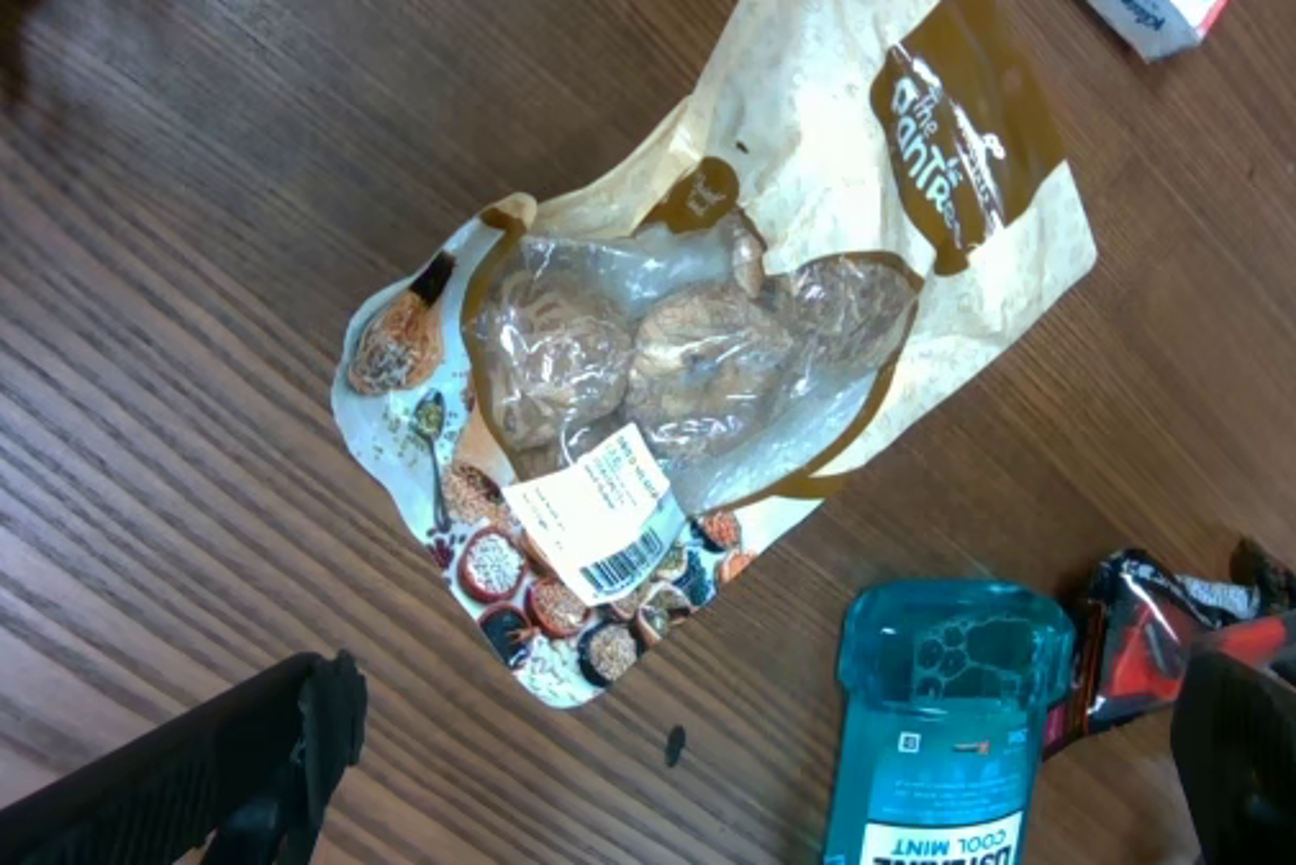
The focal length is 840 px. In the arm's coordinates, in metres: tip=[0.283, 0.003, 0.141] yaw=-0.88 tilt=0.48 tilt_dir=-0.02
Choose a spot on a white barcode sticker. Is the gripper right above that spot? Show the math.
White barcode sticker: pixel (596, 509)
Spot straight below the gripper: (599, 490)
Gap right in the picture ≈ -0.001 m
Gap up in the picture ≈ -0.006 m
Picture right, in the arm's axes = (cos(yaw), sin(yaw)) = (cos(-0.88), sin(-0.88)) = (0.637, -0.771)
Picture up, in the arm's axes = (-sin(yaw), cos(yaw)) = (0.771, 0.637)
Move = gap right × picture right + gap up × picture up = -0.001 × (0.637, -0.771) + (-0.006) × (0.771, 0.637) = (-0.005, -0.003) m
Goal = tip + move = (0.283, 0.003) + (-0.005, -0.003) = (0.278, 0.000) m
Length of the move = √((-0.005)² + (-0.003)²) = 0.006 m
Lined up (within 0.02 m)? 0.006 < 0.02, so yes
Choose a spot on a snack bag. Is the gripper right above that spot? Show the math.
Snack bag: pixel (671, 337)
Spot straight below the gripper: (599, 490)
Gap right in the picture ≈ 0.018 m
Gap up in the picture ≈ 0.039 m
Picture right, in the arm's axes = (cos(yaw), sin(yaw)) = (cos(-0.88), sin(-0.88)) = (0.637, -0.771)
Picture up, in the arm's axes = (-sin(yaw), cos(yaw)) = (0.771, 0.637)
Move = gap right × picture right + gap up × picture up = 0.018 × (0.637, -0.771) + 0.039 × (0.771, 0.637) = (0.042, 0.011) m
Goal = tip + move = (0.283, 0.003) + (0.042, 0.011) = (0.325, 0.014) m
Length of the move = √(0.042² + 0.011²) = 0.043 m
Lined up (within 0.02 m)? 0.043 ≥ 0.02, so no
